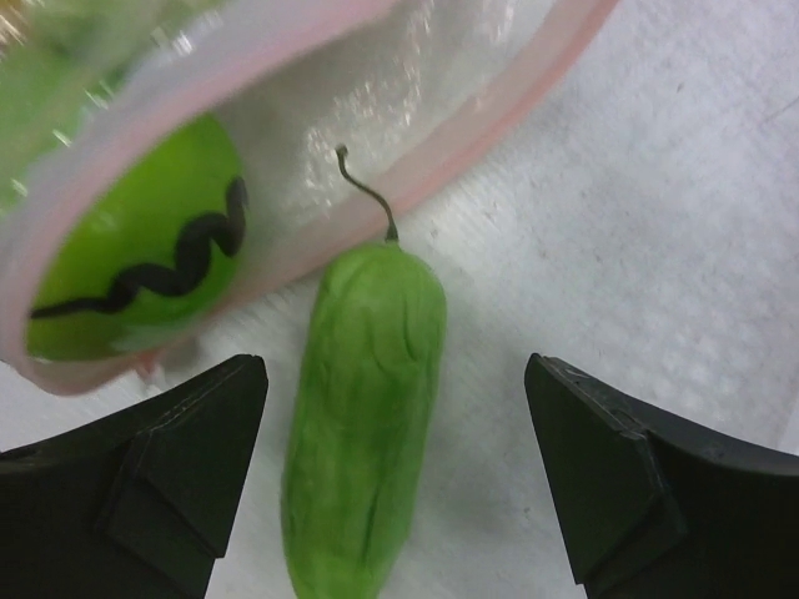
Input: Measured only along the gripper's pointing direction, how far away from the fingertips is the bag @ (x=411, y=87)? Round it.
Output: 0.08 m in the pointing direction.
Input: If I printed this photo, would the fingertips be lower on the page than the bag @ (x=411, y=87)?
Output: Yes.
